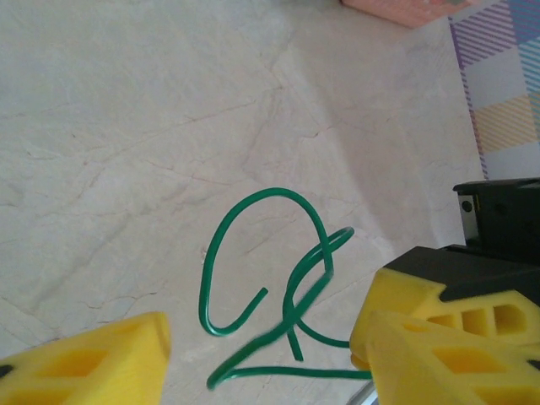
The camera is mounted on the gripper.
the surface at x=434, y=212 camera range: 44.3 centimeters
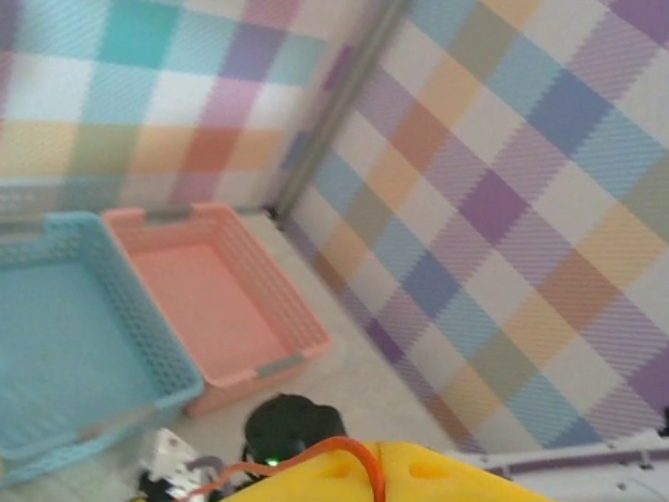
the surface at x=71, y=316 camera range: 72.4 centimeters
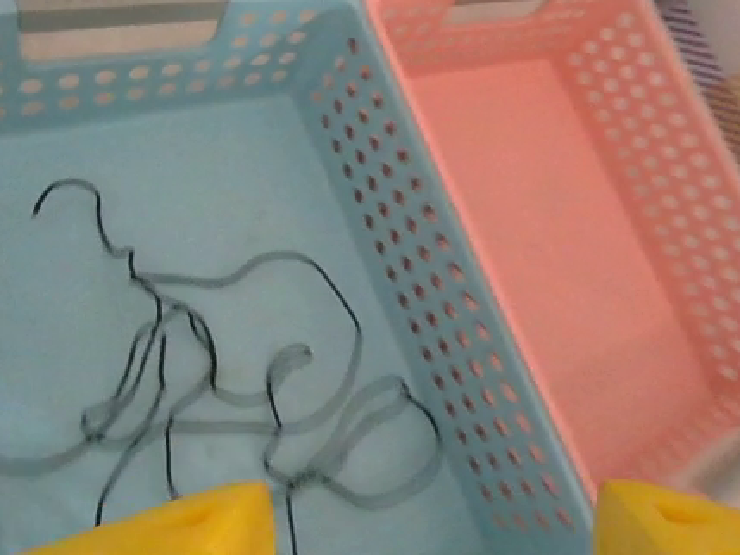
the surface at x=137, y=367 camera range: 30.4 centimeters
